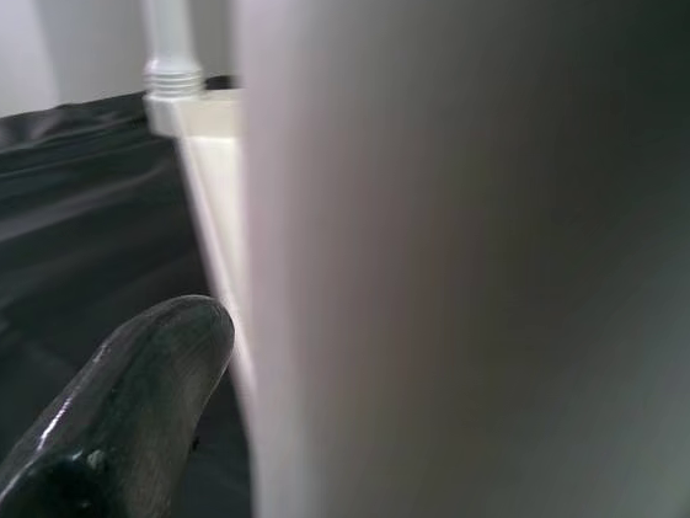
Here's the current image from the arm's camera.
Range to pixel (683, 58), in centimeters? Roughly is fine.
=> It's about 10 centimeters away.
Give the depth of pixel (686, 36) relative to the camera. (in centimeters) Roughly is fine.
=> It's 10 centimeters away.
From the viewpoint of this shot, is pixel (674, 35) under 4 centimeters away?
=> no
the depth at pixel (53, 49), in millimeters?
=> I'd estimate 955 millimeters.
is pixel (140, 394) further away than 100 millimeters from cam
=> no
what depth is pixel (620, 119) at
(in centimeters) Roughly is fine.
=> I'd estimate 11 centimeters.
